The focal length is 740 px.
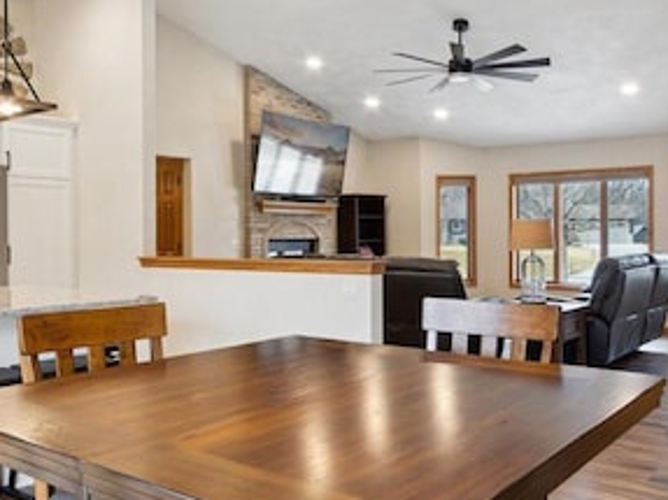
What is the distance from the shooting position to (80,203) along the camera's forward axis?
5.71 meters

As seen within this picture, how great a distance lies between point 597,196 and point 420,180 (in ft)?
7.65

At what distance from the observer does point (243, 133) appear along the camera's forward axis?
8274 millimetres

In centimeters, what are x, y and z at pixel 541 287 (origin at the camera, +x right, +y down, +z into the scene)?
(247, 44, 878)

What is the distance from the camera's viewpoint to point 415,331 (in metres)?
5.63

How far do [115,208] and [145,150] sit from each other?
1.80 ft

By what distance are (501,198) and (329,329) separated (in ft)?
21.8

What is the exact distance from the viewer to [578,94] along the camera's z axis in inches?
315

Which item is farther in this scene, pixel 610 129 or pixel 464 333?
pixel 610 129

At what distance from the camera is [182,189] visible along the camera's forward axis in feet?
25.0

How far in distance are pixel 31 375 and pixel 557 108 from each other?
7598mm

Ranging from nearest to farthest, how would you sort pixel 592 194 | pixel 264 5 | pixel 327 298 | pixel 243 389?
pixel 243 389 → pixel 327 298 → pixel 264 5 → pixel 592 194

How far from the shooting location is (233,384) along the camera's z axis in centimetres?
181

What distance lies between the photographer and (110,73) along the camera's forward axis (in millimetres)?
5407

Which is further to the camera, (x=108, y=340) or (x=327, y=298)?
(x=327, y=298)

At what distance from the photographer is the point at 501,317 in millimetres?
2260

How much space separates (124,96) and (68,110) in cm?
77

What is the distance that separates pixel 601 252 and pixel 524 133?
1.86 metres

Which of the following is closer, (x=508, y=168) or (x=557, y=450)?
(x=557, y=450)

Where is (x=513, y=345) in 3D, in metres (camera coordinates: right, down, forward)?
(0.55, 0.29, 2.27)

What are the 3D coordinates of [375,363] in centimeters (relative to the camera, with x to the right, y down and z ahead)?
(12, 32, 210)

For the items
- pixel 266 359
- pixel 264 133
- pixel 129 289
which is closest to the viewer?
pixel 266 359

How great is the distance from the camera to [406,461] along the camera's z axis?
122cm
